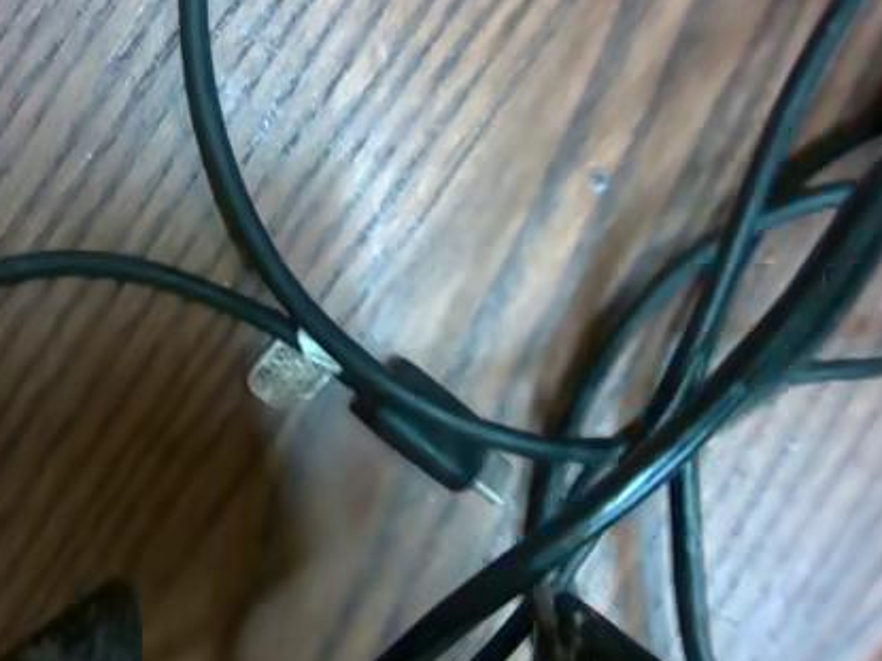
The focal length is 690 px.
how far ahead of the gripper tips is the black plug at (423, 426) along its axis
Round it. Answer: 3 cm more.
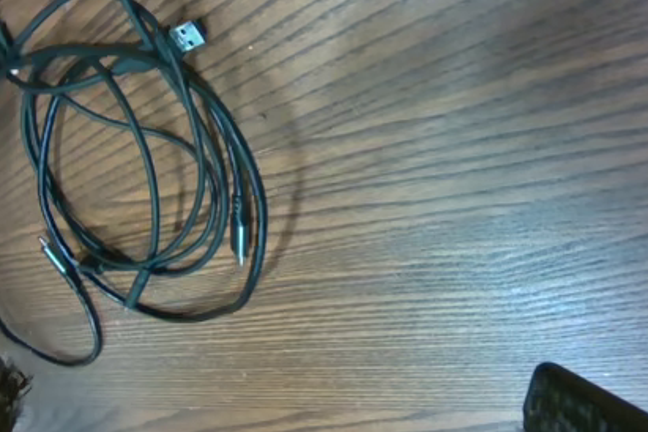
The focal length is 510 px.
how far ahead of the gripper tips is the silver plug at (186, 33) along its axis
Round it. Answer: 17 cm more.
